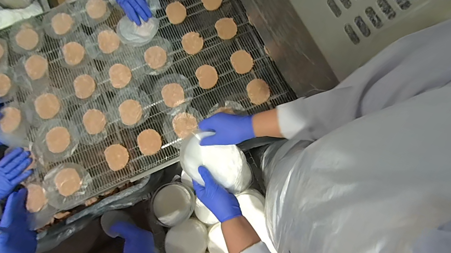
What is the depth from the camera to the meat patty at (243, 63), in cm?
62.4
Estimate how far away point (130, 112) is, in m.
0.604
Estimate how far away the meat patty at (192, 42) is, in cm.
64.0
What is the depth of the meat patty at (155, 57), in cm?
63.5
